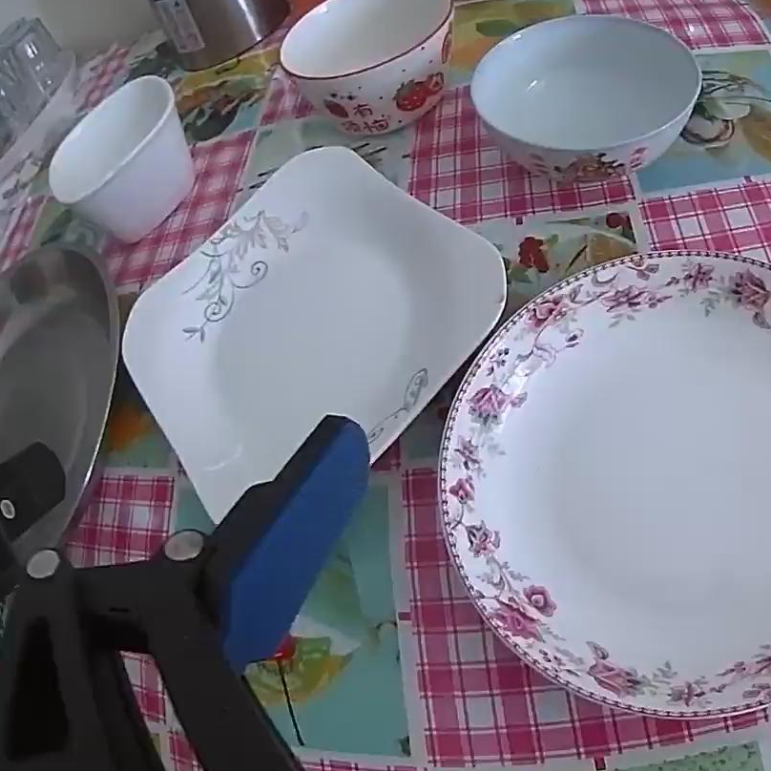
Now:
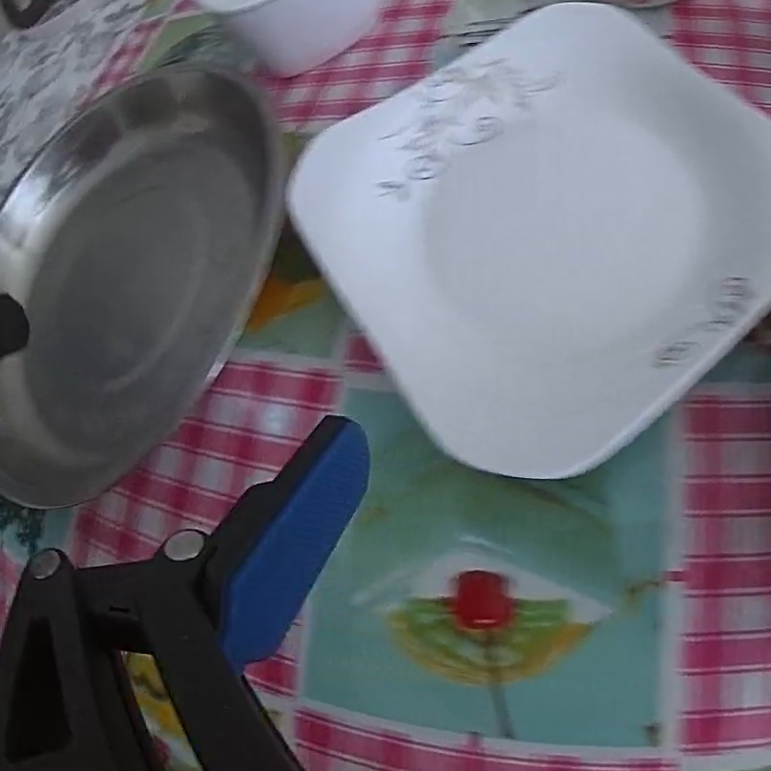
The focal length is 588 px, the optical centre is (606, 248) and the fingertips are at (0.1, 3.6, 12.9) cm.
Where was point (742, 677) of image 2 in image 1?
[468, 702]
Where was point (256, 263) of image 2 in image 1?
[107, 403]
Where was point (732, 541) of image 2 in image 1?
[447, 587]
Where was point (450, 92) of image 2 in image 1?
[229, 245]
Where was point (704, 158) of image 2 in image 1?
[413, 267]
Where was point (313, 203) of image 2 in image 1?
[137, 354]
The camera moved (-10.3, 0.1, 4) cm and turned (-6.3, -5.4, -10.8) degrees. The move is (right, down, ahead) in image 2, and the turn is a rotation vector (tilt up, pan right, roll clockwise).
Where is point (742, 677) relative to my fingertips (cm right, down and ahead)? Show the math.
Same point in image 1: (468, 702)
Lens distortion: too large to triangulate
Depth by eye ~ 14.4 cm
Right of the camera ~ 4.3 cm
Down from the camera ~ 13.4 cm
From the fingertips = (right, down, depth) - fingertips = (4.3, 13.4, 14.4) - (0.1, 3.6, 12.9) = (4.2, 9.8, 1.5) cm
If I closed now, would that point be between the fingertips? no
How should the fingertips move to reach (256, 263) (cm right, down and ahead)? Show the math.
Same point in image 1: (107, 403)
Lens distortion: too large to triangulate
Depth by eye ~ 18.4 cm
Right of the camera ~ -12.6 cm
Down from the camera ~ 0.5 cm
From the fingertips = (right, down, depth) - fingertips = (-12.6, 0.5, 18.4) - (0.1, 3.6, 12.9) = (-12.7, -3.1, 5.5) cm
If I closed now, would that point be between the fingertips? no
